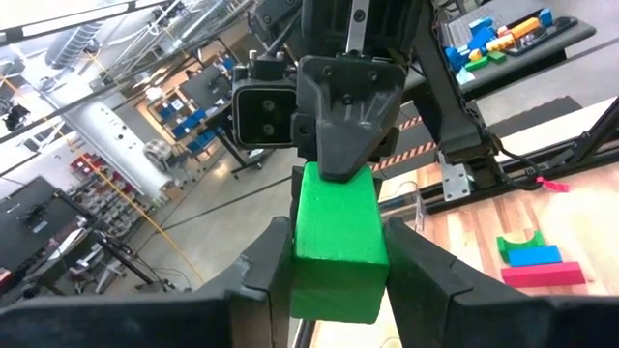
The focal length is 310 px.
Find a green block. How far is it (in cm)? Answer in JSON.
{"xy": [340, 260], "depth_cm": 9.1}
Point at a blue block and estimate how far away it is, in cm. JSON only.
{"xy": [540, 255], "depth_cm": 42.5}
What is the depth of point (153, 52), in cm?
503.5
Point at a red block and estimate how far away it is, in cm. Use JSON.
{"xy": [553, 275], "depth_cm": 40.3}
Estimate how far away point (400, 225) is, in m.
0.098
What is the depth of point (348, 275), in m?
0.093
